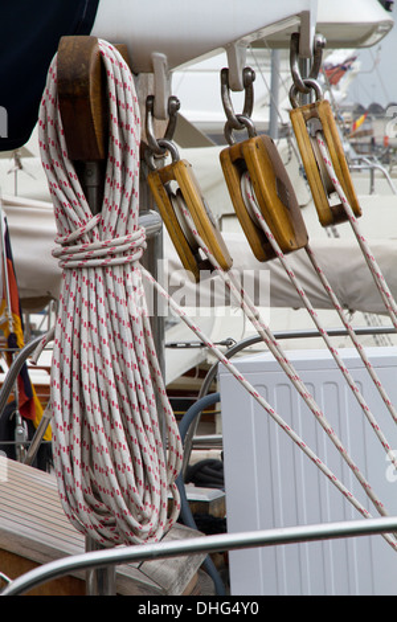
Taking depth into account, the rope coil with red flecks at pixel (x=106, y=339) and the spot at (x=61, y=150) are 0.23 metres apart.
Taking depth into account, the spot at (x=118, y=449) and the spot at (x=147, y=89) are 0.50 metres apart.
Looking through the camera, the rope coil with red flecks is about 1.47 metres away.
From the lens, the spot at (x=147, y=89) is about 1.70 metres away.
